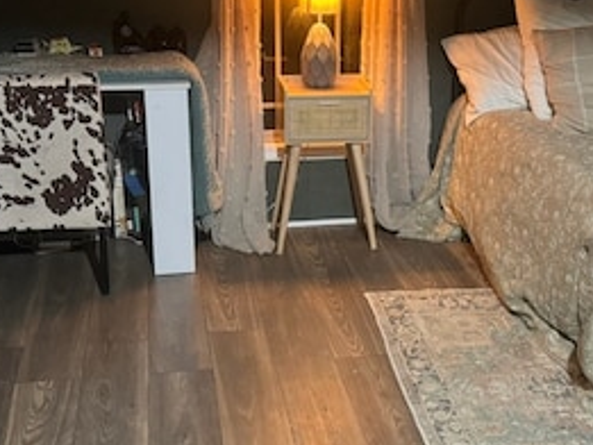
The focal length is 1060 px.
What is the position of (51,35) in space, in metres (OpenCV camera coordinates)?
(-1.00, -0.77, 4.43)

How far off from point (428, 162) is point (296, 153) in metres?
0.64

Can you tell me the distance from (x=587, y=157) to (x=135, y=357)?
1.60 m

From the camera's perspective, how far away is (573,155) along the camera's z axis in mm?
3499

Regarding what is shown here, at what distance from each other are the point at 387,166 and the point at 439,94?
45 centimetres

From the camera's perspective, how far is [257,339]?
3.51 metres

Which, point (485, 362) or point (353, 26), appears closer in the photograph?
point (485, 362)

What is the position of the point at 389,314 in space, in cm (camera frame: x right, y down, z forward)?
(32, 32, 366)

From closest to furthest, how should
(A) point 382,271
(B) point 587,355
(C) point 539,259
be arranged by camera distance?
1. (B) point 587,355
2. (C) point 539,259
3. (A) point 382,271

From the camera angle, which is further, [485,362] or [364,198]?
[364,198]

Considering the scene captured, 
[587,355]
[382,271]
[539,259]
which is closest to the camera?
[587,355]

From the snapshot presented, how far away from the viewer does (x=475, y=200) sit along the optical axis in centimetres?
406

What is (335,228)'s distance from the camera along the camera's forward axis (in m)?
4.62

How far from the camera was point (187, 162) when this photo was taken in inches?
157

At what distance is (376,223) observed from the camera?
15.0 feet

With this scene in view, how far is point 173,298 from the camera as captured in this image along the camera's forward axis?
3869mm

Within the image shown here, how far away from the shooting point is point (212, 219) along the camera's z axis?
4.39 metres

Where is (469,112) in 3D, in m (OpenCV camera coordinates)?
(0.70, -0.45, 4.29)

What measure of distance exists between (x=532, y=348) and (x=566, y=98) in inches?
40.5

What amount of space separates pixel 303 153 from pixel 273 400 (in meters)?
1.61

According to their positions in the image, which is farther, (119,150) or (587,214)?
(119,150)

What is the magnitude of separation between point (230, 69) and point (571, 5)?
138 cm

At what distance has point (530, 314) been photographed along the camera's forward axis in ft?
11.6
